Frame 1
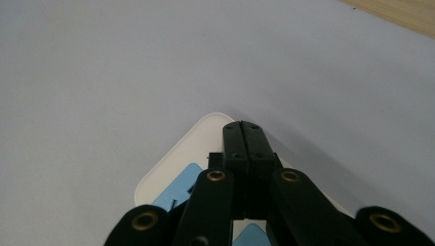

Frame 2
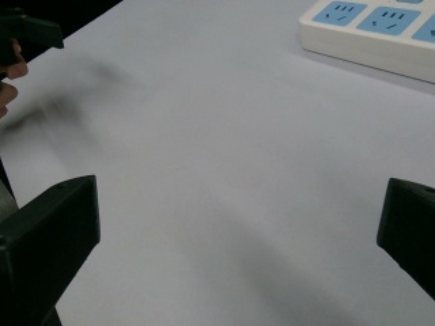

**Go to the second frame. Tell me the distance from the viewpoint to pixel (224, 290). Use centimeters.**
17.7 cm, roughly.

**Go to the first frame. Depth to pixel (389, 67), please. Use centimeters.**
The camera is 14.3 cm from pixel (389, 67).

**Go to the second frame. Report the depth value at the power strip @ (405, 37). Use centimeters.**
Its depth is about 21.7 cm.

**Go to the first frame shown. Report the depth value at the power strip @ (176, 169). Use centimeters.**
Roughly 12.0 cm from the viewpoint.

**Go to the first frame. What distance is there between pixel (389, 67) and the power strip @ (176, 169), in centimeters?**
The distance is about 14.8 cm.

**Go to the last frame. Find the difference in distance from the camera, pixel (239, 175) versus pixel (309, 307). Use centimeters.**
Just about 6.5 cm.

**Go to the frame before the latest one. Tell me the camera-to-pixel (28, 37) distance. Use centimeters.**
Close to 25.3 cm.

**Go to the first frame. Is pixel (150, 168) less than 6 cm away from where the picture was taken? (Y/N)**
N.

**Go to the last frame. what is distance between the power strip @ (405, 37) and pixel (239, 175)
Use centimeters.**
Around 15.7 cm.

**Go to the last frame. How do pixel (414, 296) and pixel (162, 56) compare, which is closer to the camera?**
Pixel (414, 296) sits closer.

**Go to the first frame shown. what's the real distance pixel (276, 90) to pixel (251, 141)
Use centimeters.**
About 8.0 cm, straight-line.

